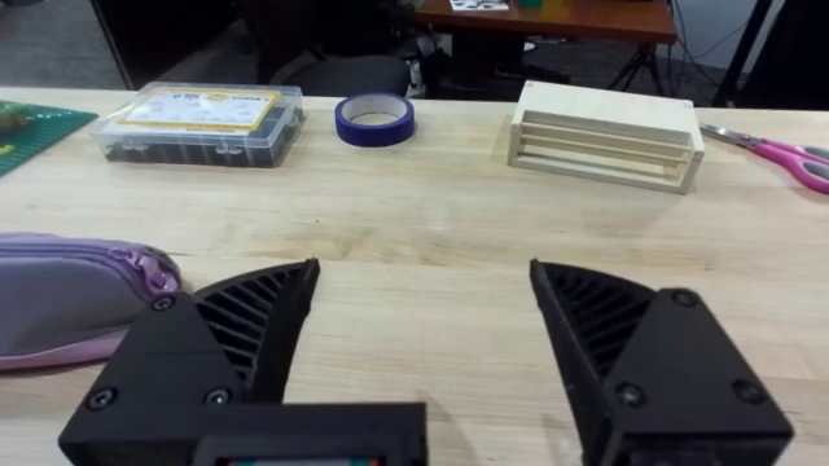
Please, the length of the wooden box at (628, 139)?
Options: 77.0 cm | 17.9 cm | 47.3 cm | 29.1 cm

17.9 cm

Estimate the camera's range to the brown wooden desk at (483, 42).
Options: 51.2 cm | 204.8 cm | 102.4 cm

204.8 cm

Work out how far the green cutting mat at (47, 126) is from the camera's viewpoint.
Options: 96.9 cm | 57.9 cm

57.9 cm

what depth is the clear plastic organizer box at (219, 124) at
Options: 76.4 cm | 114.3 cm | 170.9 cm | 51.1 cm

51.1 cm

